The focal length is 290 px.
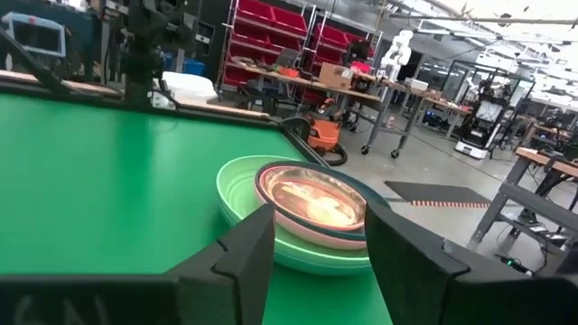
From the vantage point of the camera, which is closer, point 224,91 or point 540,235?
point 540,235

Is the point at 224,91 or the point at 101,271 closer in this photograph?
the point at 101,271

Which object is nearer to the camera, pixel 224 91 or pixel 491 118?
pixel 224 91

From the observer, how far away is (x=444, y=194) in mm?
3193

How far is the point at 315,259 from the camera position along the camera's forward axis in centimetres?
28.3

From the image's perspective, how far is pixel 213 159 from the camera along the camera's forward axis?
1.742 feet

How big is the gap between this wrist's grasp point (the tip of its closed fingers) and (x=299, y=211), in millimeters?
264

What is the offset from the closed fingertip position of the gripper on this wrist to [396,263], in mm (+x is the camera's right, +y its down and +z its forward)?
(19, 9, -29)

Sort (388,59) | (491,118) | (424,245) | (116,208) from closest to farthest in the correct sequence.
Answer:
(424,245), (116,208), (388,59), (491,118)

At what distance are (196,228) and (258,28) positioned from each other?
14.567 feet

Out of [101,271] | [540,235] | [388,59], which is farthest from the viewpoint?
[388,59]

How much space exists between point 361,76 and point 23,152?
3.60 metres

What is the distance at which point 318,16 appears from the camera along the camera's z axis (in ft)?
15.48

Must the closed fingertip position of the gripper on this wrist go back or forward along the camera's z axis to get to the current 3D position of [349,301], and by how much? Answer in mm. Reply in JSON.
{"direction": "forward", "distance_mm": 187}

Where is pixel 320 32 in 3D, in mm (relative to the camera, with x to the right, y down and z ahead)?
(485, -2139, 4706)

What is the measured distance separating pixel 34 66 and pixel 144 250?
0.50 m

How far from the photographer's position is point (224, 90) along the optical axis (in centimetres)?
421.1

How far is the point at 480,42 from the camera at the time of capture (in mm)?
5539

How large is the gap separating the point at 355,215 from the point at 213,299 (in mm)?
364

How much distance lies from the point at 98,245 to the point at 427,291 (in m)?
0.31

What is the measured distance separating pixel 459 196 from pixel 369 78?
1724mm

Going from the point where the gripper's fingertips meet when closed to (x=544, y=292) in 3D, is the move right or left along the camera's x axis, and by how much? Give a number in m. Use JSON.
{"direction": "right", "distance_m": 0.023}

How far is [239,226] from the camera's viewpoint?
0.08 meters

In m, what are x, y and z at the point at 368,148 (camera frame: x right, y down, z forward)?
(1.017, -0.209, 3.820)

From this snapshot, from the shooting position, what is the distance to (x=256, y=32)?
169.34 inches

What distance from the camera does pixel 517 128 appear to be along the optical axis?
564.0 cm

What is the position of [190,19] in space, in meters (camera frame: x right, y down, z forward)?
(-0.175, -0.255, 0.510)
